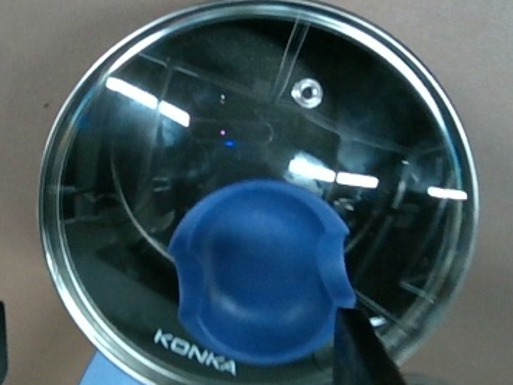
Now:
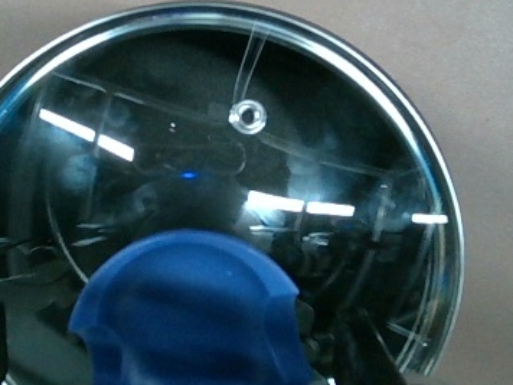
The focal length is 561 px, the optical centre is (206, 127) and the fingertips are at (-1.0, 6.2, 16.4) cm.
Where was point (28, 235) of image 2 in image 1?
[92, 185]
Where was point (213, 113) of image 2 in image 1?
[260, 89]
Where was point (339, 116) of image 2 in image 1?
[375, 98]
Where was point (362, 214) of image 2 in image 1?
[385, 185]
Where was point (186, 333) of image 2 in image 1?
[259, 262]
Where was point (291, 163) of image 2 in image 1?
[326, 138]
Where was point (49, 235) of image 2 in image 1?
[113, 186]
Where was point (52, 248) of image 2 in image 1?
[115, 196]
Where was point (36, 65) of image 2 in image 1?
[130, 44]
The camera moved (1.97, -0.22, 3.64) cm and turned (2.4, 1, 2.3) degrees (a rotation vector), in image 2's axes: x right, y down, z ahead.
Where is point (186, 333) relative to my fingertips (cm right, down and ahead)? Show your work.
In image 1: (259, 262)
Lens distortion: small
Without the rotation = (259, 262) rotated by (-2.4, -1, -2.3) degrees = (256, 285)
Shift in x = 256 − 186 = 70 px
Pixels from centre = 256 − 206 = 50 px
Depth = (focal length × move right − pixels from centre × move ahead) ÷ shift = (561 × 1.97 − 50 × 3.64) ÷ 70 = (1105.17 − 182) ÷ 70 = 923.17 ÷ 70 = 13.2 cm
Right of the camera = (x − centre x) × depth ÷ focal length = (186 − 206) × 13.2 ÷ 561 = -0.5 cm
Down from the camera = (y − centre y) × depth ÷ focal length = (333 − 127) × 13.2 ÷ 561 = 4.8 cm
From the fingertips = (right, down, depth) − fingertips = (-0.5, 4.8, 13.2) − (-1.0, 6.2, 16.4) = (0.5, -1.4, -3.2) cm
If I closed now, would that point be between the fingertips? maybe
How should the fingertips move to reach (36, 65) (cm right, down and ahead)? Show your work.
In image 1: (130, 44)
Lens distortion: small
Without the rotation = (130, 44) rotated by (-2.4, -1, -2.3) degrees = (118, 71)
Shift in x = 118 − 36 = 82 px
Pixels from centre = 118 − 206 = -88 px
Depth = (focal length × move right − pixels from centre × move ahead) ÷ shift = (561 × 1.97 − (-88) × 3.64) ÷ 82 = (1105.17 − (-320.32)) ÷ 82 = 1425.49 ÷ 82 = 17.4 cm
Right of the camera = (x − centre x) × depth ÷ focal length = (36 − 206) × 17.4 ÷ 561 = -5.3 cm
Down from the camera = (y − centre y) × depth ÷ focal length = (65 − 127) × 17.4 ÷ 561 = -1.9 cm
From the fingertips = (right, down, depth) − fingertips = (-5.3, -1.9, 17.4) − (-1.0, 6.2, 16.4) = (-4.3, -8.1, 1.0) cm
If I closed now, would that point be between the fingertips? no
